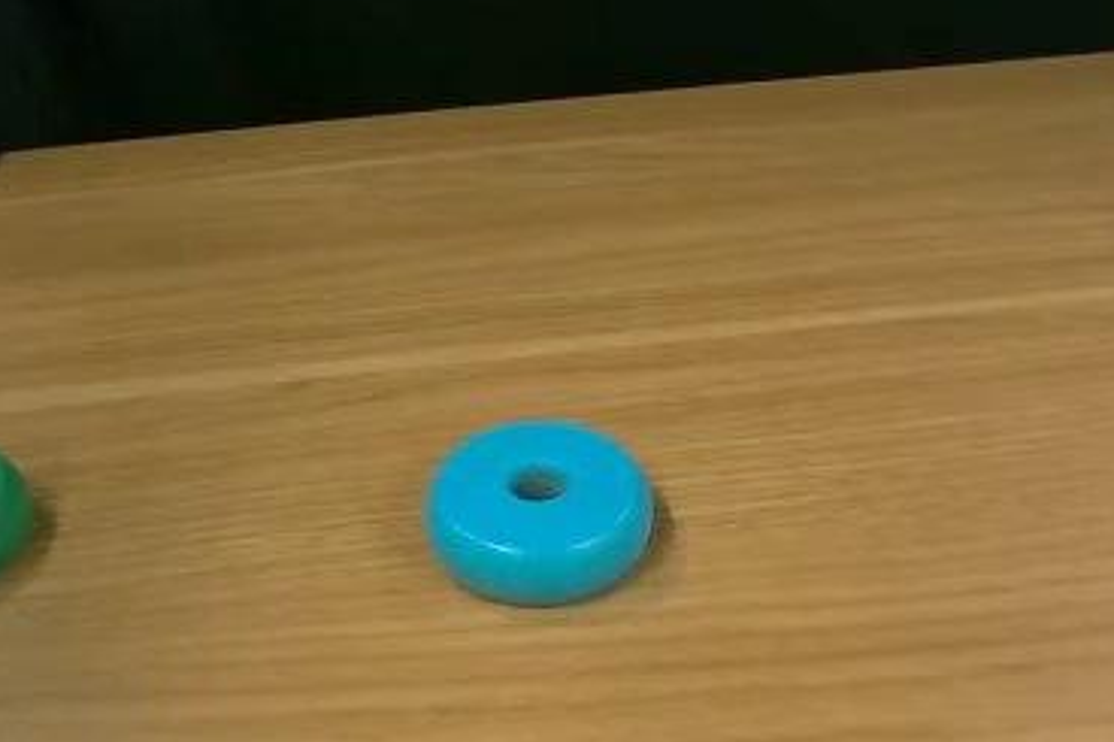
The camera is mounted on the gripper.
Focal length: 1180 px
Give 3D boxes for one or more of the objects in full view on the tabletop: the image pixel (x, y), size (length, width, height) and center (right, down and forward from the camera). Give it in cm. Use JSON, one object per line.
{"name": "blue ring", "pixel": [540, 513], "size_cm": [5.8, 5.5, 2.2], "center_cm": [-0.4, 4.2, 32.7]}

